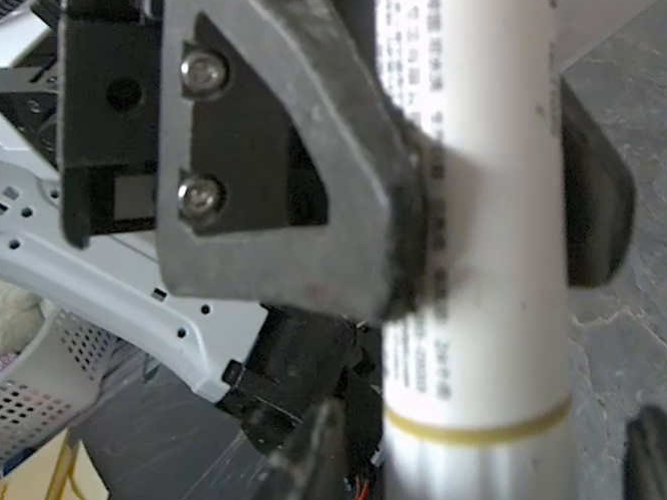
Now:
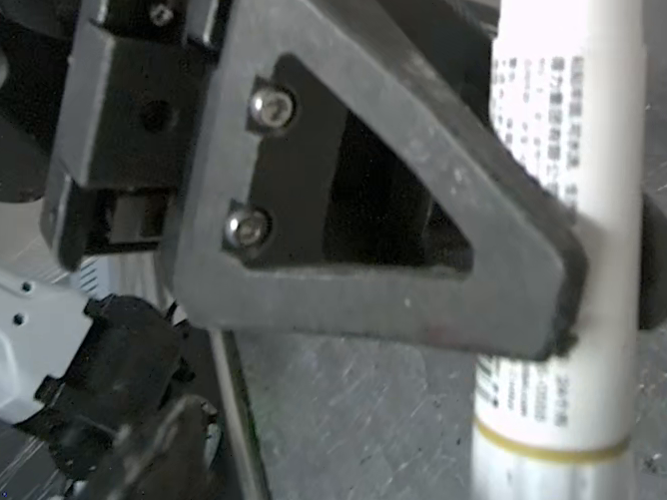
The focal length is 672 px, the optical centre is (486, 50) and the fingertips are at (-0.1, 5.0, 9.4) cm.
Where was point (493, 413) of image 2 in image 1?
[392, 389]
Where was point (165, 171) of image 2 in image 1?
[142, 146]
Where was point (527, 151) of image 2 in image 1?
[393, 78]
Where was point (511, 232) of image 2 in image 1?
[348, 169]
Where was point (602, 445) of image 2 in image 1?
[505, 423]
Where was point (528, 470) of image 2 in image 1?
[432, 454]
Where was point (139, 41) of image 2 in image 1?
[94, 22]
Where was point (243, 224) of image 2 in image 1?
[192, 192]
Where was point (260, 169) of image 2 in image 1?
[198, 134]
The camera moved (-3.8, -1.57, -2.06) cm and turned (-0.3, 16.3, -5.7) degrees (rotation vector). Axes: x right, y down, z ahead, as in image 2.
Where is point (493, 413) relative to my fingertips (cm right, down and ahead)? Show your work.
Same point in image 1: (392, 389)
Lens distortion: small
With the camera's turn undone = (392, 389) rotated by (0.3, -16.3, 5.7) degrees = (146, 394)
Shift in x = 146 - 493 = -347 px
Pixels from centre = 146 - 486 = -340 px
Depth = (focal length * move right - pixels from centre * move ahead) / shift = (672 * (-3.8) - (-340) * (-2.06)) / (-347) = (-2553.6 - 700.4) / (-347) = -3254 / (-347) = 9.4 cm
Right of the camera ~ 0.1 cm
Down from the camera ~ 4.7 cm
Offset = (right, down, depth) - fingertips = (0.1, 4.7, 9.4) - (-0.1, 5.0, 9.4) = (0.2, -0.3, 0.0) cm
Is that point where the fingertips would close? yes
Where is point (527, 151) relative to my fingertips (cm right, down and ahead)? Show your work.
Same point in image 1: (393, 78)
Lens distortion: small
With the camera's turn undone = (393, 78) rotated by (0.3, -16.3, 5.7) degrees = (182, 56)
Shift in x = 182 - 527 = -345 px
Pixels from centre = 182 - 486 = -304 px
Depth = (focal length * move right - pixels from centre * move ahead) / shift = (672 * (-3.8) - (-304) * (-2.06)) / (-345) = (-2553.6 - 626.24) / (-345) = -3179.84 / (-345) = 9.2 cm
Right of the camera = (x - centre x) * depth / focal length = (527 - 486) * 9.2 / 672 = 0.6 cm
Down from the camera = (y - centre y) * depth / focal length = (151 - 50) * 9.2 / 672 = 1.4 cm
Offset = (right, down, depth) - fingertips = (0.6, 1.4, 9.2) - (-0.1, 5.0, 9.4) = (0.7, -3.6, -0.2) cm
Is that point where the fingertips would close? no
